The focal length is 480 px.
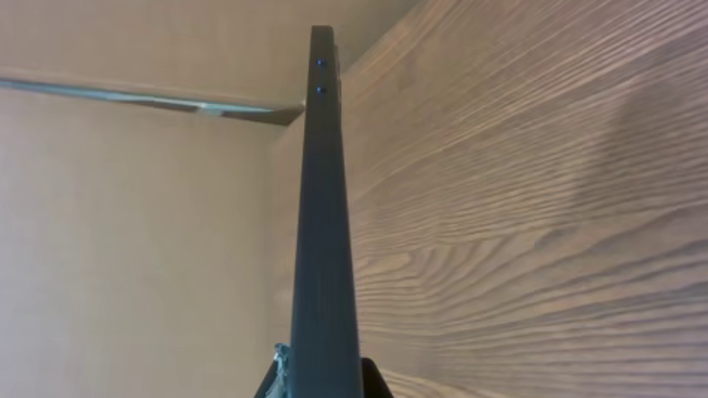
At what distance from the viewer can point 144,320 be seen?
805 mm

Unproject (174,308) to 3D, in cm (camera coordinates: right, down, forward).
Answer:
(-31.5, 19.1, 83.1)

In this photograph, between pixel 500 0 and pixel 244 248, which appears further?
pixel 244 248

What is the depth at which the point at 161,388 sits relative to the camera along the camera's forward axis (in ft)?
2.608

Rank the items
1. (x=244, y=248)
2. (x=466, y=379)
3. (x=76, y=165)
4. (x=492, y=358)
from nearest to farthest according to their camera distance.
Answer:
(x=492, y=358) → (x=466, y=379) → (x=76, y=165) → (x=244, y=248)

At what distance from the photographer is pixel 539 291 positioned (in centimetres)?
34.6

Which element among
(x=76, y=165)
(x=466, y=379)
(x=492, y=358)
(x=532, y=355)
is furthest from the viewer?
(x=76, y=165)

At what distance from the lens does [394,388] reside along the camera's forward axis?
1.669ft

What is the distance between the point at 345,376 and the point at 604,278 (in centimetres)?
28.4

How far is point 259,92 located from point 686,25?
61.2 cm

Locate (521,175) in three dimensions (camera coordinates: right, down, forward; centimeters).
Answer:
(12.6, -1.7, 36.6)

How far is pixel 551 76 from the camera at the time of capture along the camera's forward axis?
0.345 meters

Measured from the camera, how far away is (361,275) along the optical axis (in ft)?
1.909

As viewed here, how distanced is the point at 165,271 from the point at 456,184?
60.1 centimetres

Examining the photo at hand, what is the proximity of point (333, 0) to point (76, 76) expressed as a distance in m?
0.451

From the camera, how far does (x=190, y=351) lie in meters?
0.828

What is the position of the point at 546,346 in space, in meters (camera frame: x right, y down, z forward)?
(0.135, 0.104, 0.339)

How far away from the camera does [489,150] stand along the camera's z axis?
398mm

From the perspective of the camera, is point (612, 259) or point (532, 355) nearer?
point (612, 259)

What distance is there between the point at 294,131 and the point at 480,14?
0.452 meters

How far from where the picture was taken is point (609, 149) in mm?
304

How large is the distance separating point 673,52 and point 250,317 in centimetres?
78.2
